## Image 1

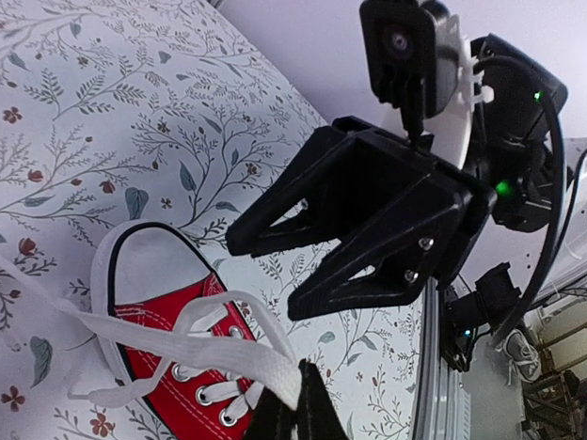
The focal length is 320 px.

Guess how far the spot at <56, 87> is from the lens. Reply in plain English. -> From the look of it, the spot at <56, 87> is 207 millimetres from the camera.
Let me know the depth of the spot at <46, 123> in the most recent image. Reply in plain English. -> From the look of it, the spot at <46, 123> in the most recent image is 188 millimetres from the camera.
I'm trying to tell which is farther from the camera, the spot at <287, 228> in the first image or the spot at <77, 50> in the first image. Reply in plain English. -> Between the spot at <287, 228> in the first image and the spot at <77, 50> in the first image, the object deeper in the scene is the spot at <77, 50> in the first image.
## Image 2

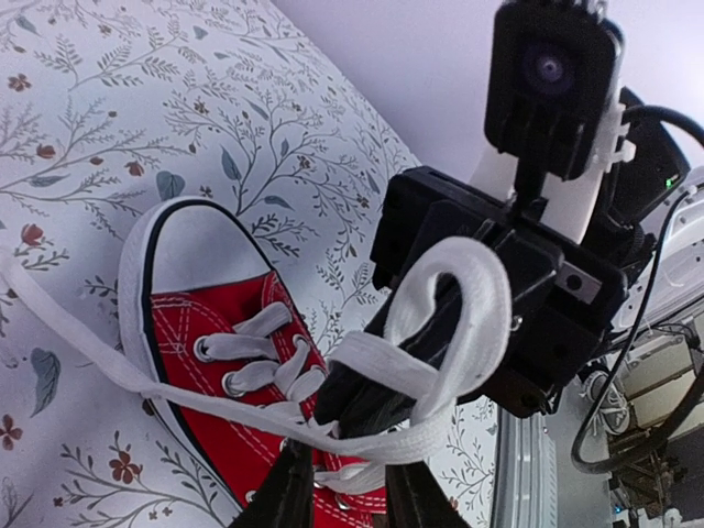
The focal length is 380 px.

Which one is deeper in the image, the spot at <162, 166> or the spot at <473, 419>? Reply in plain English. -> Of the spot at <473, 419> and the spot at <162, 166>, the more distant from the viewpoint is the spot at <473, 419>.
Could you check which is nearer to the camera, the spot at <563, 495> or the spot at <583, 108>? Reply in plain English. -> Between the spot at <563, 495> and the spot at <583, 108>, the one more in the foreground is the spot at <583, 108>.
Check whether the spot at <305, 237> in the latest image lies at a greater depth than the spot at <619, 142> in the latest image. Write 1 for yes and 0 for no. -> 1
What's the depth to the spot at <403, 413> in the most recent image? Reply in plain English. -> The estimated depth of the spot at <403, 413> in the most recent image from the camera is 92 millimetres.
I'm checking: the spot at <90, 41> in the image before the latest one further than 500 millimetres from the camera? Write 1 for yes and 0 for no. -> 0
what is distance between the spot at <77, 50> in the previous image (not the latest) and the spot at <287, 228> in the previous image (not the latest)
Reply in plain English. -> Between the spot at <77, 50> in the previous image (not the latest) and the spot at <287, 228> in the previous image (not the latest), the distance is 287 millimetres.
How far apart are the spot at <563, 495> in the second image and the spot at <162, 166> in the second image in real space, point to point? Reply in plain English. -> The Euclidean distance from the spot at <563, 495> in the second image to the spot at <162, 166> in the second image measures 581 millimetres.
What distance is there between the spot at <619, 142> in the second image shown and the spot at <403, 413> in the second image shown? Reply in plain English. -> The spot at <619, 142> in the second image shown and the spot at <403, 413> in the second image shown sit about 109 millimetres from each other.
